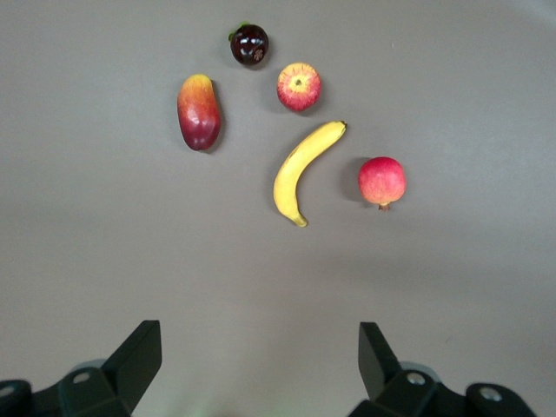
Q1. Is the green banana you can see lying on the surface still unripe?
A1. The banana is actually yellow, so it looks ripe rather than green.

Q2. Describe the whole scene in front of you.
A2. Several pieces of produce, including a banana and a red and yellow mango-like fruit, are spread out on a plain grey surface. They sit in the upper part of the view with shadows beside them. Two black gripper fingers reach in from the bottom corners.

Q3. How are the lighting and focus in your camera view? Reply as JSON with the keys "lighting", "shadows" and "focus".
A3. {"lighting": "fairly even", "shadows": "soft", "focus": "mostly sharp"}

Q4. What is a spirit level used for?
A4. A spirit level is used to check whether a surface is perfectly horizontal or vertical.

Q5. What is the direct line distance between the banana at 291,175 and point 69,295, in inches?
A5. 19.4

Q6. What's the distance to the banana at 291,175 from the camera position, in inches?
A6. 22.0

